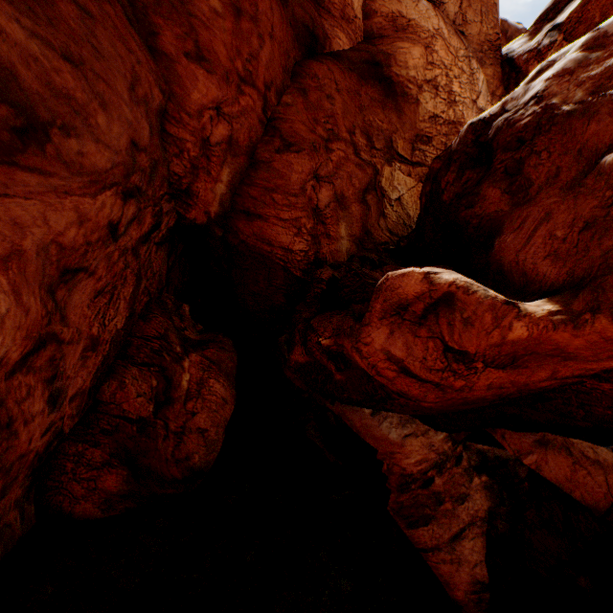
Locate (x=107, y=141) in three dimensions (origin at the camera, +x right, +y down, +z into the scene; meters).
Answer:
(-5.71, -4.75, 8.81)

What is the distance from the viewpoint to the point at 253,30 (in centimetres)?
1162

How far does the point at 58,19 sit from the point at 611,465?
68.2 feet

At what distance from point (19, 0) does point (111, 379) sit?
11.2 m

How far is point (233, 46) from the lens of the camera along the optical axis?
11461 mm

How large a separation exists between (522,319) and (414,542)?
32.3 ft

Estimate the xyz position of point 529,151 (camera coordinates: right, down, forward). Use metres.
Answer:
(5.19, -3.61, 7.15)

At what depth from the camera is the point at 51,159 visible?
7754 millimetres

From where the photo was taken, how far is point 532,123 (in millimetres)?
7211

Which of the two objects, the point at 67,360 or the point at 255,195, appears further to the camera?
the point at 255,195

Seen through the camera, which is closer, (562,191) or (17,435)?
(562,191)

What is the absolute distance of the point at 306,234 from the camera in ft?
45.5

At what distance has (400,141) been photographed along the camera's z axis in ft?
48.3

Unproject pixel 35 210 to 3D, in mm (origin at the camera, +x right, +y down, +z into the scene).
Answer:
(-6814, -2424, 7719)

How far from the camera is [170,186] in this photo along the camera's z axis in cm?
1278

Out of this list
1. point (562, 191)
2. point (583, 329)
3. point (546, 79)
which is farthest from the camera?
point (546, 79)

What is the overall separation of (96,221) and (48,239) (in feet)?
4.41

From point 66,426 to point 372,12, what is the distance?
68.5 ft

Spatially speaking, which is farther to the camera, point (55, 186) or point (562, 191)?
point (55, 186)

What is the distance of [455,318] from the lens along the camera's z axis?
6496 millimetres

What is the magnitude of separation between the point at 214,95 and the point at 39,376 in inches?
447

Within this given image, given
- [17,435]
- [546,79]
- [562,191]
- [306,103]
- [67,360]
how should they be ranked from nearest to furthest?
[562,191]
[546,79]
[17,435]
[67,360]
[306,103]

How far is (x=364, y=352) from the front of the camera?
7.98m
